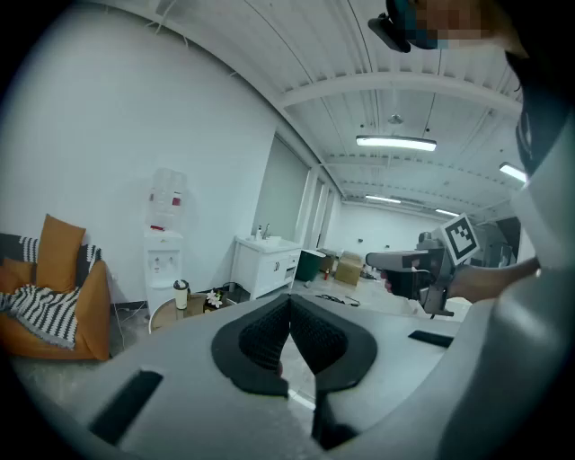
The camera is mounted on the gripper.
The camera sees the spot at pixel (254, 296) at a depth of 4.9 ft.
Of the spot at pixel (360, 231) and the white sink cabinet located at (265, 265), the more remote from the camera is the spot at pixel (360, 231).
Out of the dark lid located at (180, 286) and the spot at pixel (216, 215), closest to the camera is the dark lid located at (180, 286).
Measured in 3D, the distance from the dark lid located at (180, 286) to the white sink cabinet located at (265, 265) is 3.2 ft.
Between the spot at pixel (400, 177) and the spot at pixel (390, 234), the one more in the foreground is the spot at pixel (400, 177).
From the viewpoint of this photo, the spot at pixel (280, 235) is 9.0 ft away.
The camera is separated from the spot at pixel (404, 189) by 10.6 ft.
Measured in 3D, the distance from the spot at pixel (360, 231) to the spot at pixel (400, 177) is 8.3 ft.
